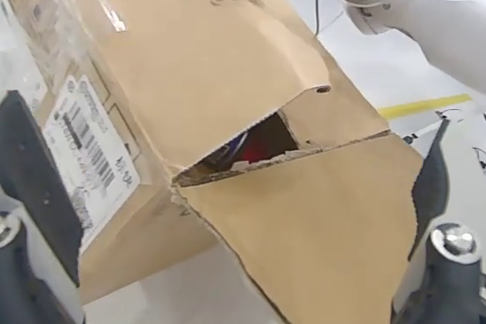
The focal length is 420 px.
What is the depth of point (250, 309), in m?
0.38
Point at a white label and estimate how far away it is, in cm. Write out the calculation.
Pixel: (91, 157)
Opposite edges: (66, 81), (112, 217)
Span in the image = sqrt((112 - 66)^2 + (217 - 81)^2) = 144 px
Physical span: about 8.4 cm
Distance = focal length * physical span / span in the image = 420 * 8.4 / 144 = 24.5 cm
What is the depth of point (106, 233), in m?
0.23
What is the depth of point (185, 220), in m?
0.26
